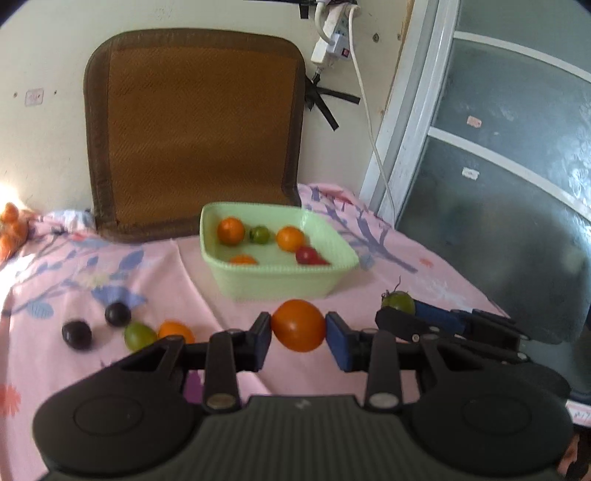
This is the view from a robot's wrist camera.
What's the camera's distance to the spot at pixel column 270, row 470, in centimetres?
3.7 centimeters
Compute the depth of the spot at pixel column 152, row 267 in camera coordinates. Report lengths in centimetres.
28.6 centimeters
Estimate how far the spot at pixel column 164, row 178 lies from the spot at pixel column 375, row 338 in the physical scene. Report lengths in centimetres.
41.2 centimeters
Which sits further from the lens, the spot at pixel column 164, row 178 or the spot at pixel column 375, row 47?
the spot at pixel column 375, row 47
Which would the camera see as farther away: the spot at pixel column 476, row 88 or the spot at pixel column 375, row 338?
the spot at pixel column 476, row 88
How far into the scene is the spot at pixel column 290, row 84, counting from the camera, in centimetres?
42.6 centimeters
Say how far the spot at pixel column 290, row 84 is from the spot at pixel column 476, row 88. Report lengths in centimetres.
41.1 centimeters
